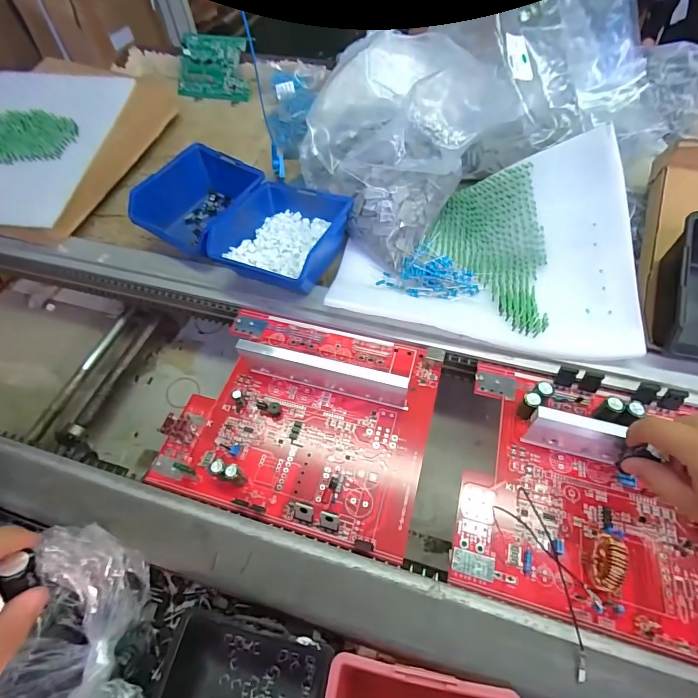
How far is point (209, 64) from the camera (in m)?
0.650
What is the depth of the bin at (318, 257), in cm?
44.4
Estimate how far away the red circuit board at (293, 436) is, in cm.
35.7
